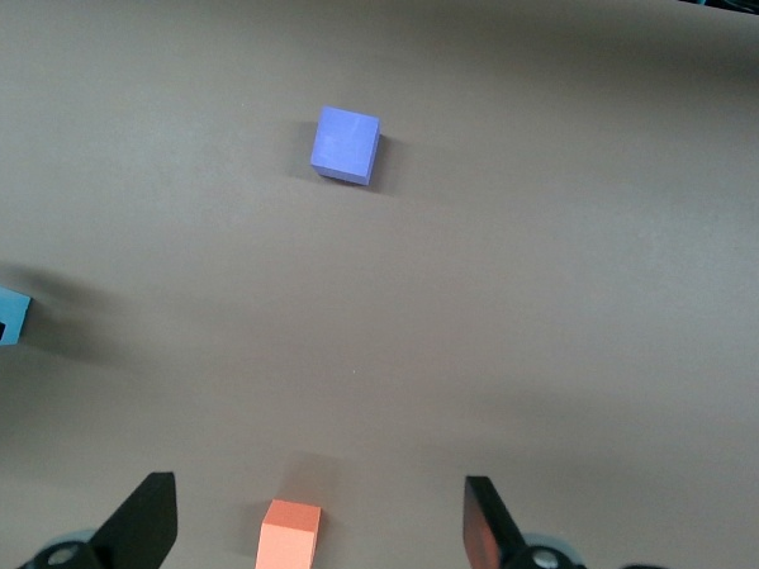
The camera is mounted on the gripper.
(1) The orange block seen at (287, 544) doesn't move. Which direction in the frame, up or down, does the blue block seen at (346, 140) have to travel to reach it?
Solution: Down
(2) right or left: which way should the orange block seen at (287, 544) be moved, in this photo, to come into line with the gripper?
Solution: Right
